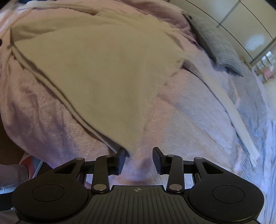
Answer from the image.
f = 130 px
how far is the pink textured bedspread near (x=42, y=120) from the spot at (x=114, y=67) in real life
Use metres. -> 0.161 metres.
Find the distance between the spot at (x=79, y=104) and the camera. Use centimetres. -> 17.2 centimetres.
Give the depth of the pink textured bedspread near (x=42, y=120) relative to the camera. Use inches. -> 5.8 inches.
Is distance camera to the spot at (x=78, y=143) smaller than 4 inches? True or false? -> False.
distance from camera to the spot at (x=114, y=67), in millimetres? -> 232 millimetres.
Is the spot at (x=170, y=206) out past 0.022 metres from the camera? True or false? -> True.
